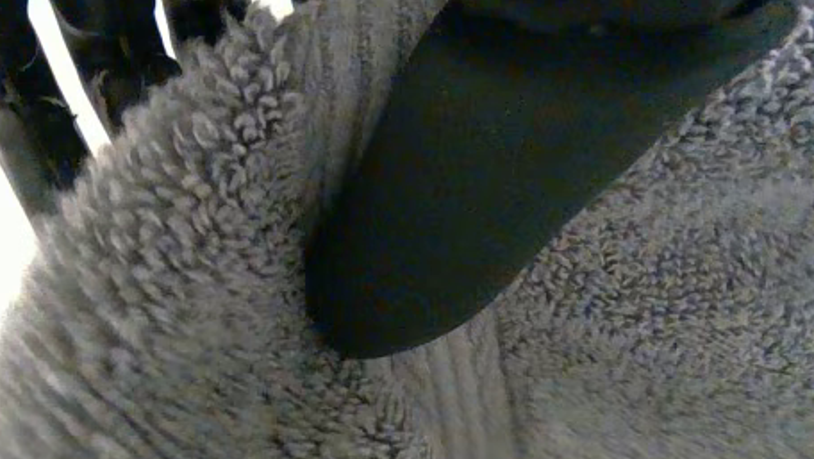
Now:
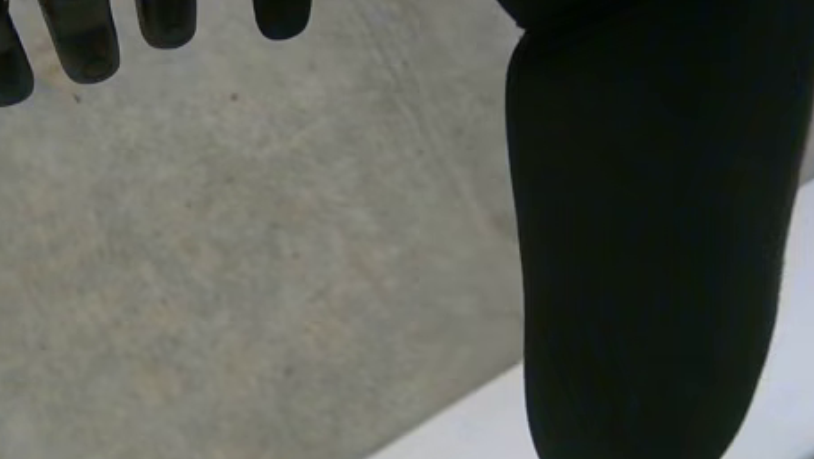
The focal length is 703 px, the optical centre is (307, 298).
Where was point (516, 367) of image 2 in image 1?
hidden
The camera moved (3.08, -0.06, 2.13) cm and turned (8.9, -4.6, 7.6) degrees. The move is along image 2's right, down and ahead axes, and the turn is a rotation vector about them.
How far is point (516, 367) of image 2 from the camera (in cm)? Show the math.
Match in image 1: hidden, so can't triangulate
Depth ≈ 62.1 cm
